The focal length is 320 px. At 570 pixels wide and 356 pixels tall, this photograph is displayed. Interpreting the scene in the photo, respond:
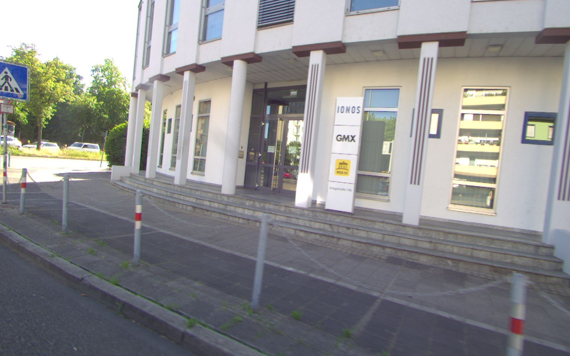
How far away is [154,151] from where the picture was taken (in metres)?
11.9

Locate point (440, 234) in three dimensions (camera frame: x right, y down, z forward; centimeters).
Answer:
(295, 103, 587)

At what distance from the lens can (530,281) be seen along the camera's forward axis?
15.6 feet

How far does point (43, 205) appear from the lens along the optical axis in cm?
770

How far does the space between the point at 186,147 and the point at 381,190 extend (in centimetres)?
615

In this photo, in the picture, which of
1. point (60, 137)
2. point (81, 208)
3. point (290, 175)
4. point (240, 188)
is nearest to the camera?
point (81, 208)

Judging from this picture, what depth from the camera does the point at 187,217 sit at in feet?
25.1

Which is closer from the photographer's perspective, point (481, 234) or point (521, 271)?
point (521, 271)

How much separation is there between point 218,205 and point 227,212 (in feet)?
1.51

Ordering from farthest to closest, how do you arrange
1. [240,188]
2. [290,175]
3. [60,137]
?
[60,137]
[290,175]
[240,188]

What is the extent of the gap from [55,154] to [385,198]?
3671 cm

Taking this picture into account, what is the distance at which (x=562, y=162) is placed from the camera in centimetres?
530

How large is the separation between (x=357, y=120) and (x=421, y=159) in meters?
1.55

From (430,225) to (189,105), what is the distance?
25.3 ft

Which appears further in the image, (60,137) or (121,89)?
(121,89)

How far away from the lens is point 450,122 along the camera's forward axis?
23.5ft

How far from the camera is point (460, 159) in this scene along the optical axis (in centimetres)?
720

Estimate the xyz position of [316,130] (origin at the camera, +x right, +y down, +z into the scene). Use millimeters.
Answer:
(730, -1044, 7243)

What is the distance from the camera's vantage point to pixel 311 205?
738cm

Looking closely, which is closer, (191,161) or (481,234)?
(481,234)

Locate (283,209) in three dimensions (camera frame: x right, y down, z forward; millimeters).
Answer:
(-35, 711, 7448)

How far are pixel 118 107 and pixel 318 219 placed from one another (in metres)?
70.8

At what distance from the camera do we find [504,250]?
5.39 m
